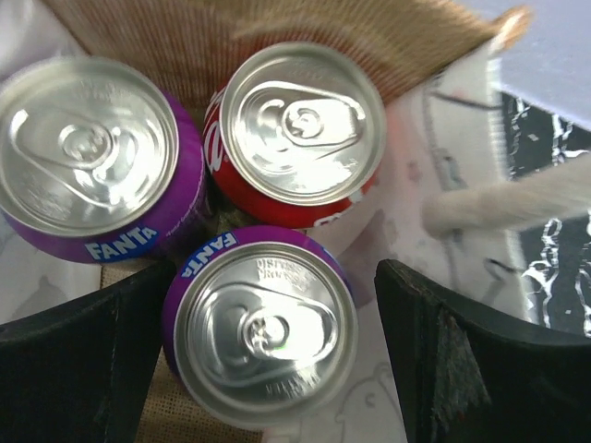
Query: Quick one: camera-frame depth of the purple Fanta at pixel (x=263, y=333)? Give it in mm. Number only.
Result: 101
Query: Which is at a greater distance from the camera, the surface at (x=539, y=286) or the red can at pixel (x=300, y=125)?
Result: surface at (x=539, y=286)
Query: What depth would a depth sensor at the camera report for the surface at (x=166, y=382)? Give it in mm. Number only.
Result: 202
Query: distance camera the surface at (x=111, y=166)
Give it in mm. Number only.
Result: 104
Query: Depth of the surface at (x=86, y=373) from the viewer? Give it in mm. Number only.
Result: 82
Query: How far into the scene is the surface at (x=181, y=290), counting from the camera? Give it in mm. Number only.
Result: 102
